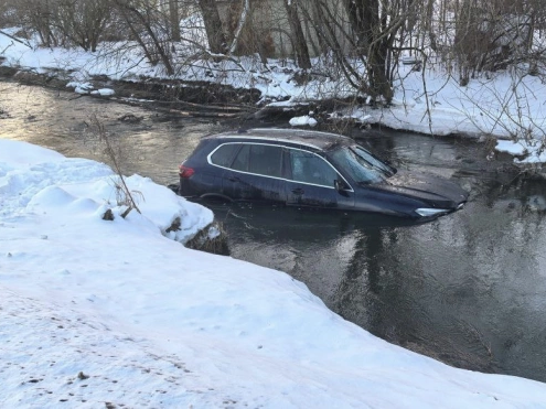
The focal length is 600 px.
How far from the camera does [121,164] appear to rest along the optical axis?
14.9 m

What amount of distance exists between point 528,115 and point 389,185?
7.11 metres

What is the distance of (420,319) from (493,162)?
26.0ft

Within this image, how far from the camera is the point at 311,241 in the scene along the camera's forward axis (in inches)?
380

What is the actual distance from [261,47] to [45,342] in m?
20.9

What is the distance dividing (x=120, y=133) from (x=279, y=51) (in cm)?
955

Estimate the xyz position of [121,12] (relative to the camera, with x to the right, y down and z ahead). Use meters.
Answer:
(-6.30, -8.02, 25.51)

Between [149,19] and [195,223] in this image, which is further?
[149,19]

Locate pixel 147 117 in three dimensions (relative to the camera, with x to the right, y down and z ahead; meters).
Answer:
(-4.43, -3.08, 21.50)

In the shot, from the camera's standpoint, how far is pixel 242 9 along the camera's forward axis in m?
23.5

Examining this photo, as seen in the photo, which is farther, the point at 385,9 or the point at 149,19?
the point at 149,19

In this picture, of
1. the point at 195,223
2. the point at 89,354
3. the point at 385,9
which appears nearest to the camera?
the point at 89,354

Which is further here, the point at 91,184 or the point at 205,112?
the point at 205,112

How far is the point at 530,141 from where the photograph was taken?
555 inches

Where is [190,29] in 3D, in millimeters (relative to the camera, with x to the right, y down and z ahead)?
(-3598, -7655, 26497)

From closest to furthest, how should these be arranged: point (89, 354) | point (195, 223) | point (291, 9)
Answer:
point (89, 354) < point (195, 223) < point (291, 9)

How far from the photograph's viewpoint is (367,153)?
35.3ft

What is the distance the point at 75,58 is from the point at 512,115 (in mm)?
22900

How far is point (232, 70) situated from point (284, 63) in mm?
2376

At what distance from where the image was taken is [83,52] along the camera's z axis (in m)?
32.6

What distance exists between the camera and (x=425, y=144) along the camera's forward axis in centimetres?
1631

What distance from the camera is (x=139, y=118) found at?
21294mm

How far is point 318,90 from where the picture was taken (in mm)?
19466
